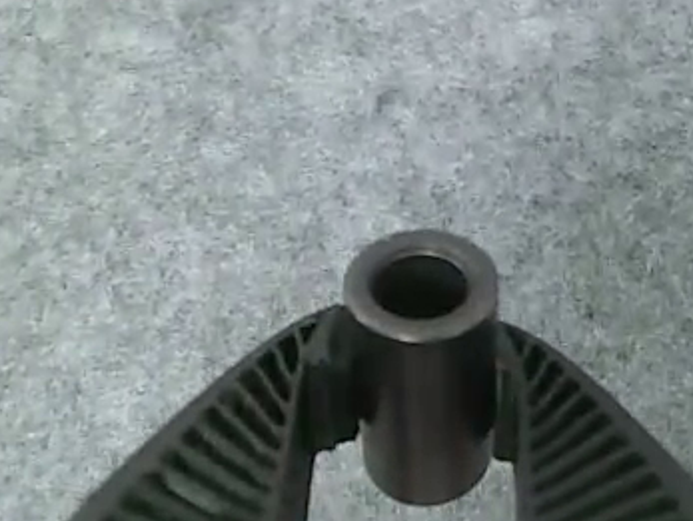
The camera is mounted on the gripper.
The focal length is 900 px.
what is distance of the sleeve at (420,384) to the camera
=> 11.7 cm
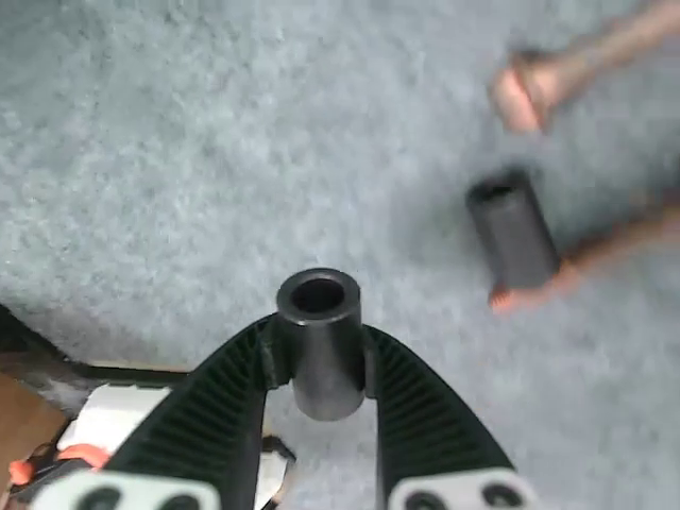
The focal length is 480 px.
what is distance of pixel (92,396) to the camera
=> 22.0 cm
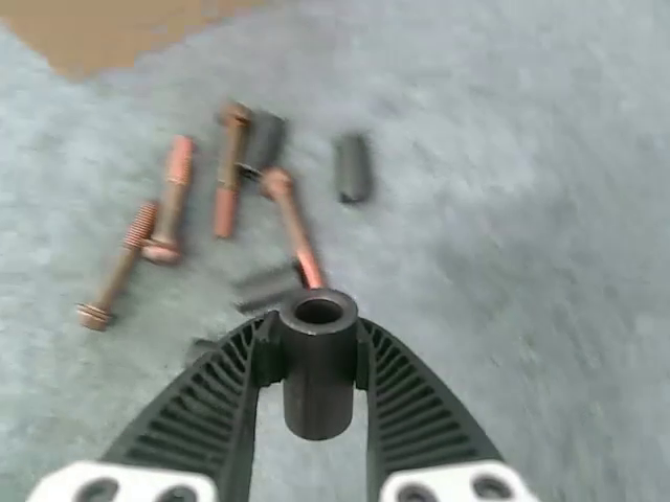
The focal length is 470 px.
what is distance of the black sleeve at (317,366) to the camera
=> 11.8 cm
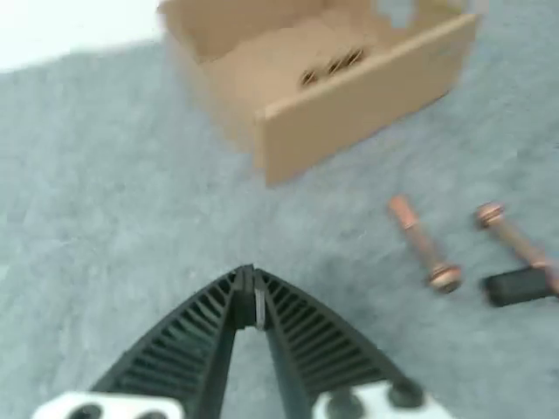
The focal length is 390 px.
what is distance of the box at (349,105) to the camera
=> 28.1 cm
